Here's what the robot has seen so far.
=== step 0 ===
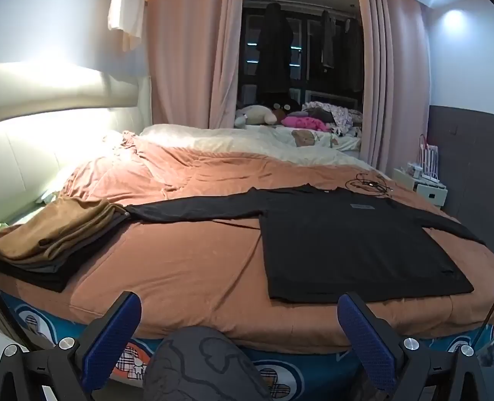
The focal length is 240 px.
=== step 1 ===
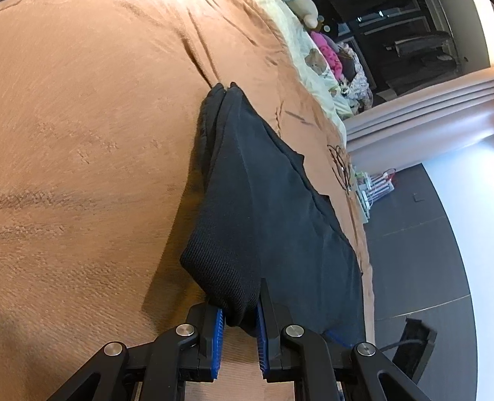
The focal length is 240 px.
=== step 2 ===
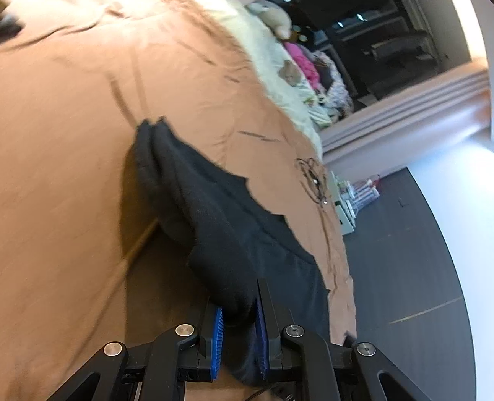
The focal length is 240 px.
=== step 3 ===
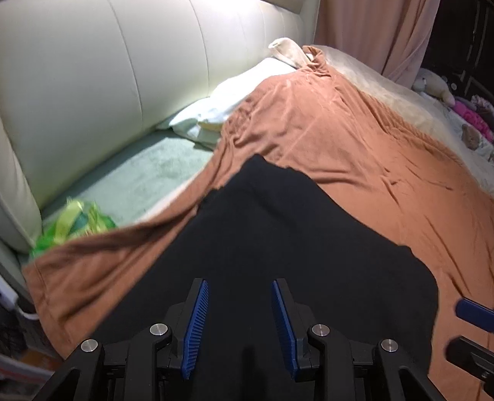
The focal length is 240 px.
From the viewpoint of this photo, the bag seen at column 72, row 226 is 0.242 m away.
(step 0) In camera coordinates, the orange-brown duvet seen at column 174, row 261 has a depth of 0.445 m.
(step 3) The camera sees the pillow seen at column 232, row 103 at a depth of 0.467 m.
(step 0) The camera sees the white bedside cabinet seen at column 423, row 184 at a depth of 1.459 m.
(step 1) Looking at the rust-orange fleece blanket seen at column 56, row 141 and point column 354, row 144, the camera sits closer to the rust-orange fleece blanket seen at column 56, row 141.
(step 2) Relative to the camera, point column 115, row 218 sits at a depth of 0.212 m.
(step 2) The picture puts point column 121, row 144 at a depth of 0.255 m.
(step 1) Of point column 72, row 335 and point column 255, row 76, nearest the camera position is point column 72, row 335.
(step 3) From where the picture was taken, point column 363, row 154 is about 0.529 m away.
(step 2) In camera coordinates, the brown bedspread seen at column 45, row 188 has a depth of 0.154 m.
